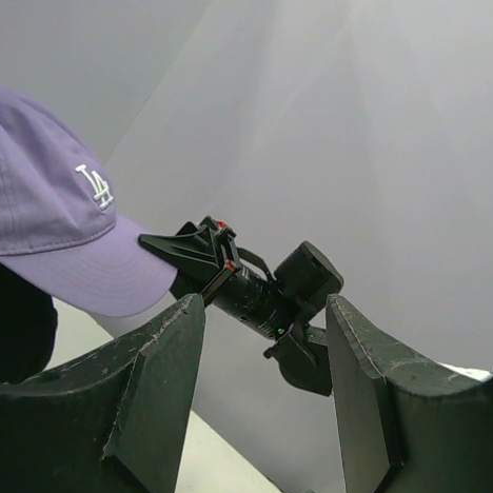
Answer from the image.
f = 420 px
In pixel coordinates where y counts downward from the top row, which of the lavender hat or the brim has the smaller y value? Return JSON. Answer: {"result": "the lavender hat"}
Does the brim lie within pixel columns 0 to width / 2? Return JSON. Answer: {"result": "yes"}
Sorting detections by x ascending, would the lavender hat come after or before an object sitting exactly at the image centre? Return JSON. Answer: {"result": "before"}
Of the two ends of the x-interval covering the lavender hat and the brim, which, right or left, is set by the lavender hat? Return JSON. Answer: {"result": "left"}
